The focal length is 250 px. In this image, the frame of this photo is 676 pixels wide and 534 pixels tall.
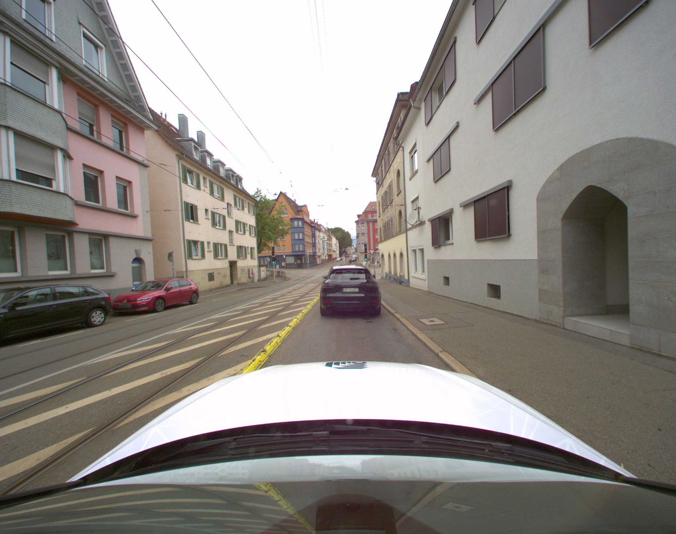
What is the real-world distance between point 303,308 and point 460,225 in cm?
655

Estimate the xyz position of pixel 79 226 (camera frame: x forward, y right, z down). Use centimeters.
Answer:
(1166, -1214, -178)

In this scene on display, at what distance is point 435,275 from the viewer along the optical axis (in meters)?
11.9

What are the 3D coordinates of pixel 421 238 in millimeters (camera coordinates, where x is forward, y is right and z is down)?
(14355, 4484, -1527)

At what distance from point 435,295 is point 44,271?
16.3 metres

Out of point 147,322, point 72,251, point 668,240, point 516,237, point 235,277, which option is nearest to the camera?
point 668,240

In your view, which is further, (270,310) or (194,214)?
(194,214)

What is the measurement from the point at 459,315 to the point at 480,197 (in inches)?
142

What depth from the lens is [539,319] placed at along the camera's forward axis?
5.60m

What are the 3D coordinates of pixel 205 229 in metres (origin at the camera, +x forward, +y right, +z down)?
(22.22, -12.08, -3.09)

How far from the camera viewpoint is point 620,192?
3.85 m

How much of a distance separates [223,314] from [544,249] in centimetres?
955

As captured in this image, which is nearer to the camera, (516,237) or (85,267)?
(516,237)

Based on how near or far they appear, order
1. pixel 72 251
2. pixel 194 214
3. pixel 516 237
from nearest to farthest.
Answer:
pixel 516 237, pixel 72 251, pixel 194 214

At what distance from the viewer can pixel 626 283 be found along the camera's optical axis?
12.5 feet

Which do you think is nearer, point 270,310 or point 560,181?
point 560,181

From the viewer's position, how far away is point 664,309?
133 inches

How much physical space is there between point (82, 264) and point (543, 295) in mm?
17469

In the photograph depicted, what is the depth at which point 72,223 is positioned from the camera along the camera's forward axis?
11.1 meters

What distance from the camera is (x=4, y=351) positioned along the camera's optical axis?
18.4ft

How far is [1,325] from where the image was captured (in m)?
6.08

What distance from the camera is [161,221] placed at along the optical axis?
1882 cm

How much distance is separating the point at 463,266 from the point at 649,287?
219 inches
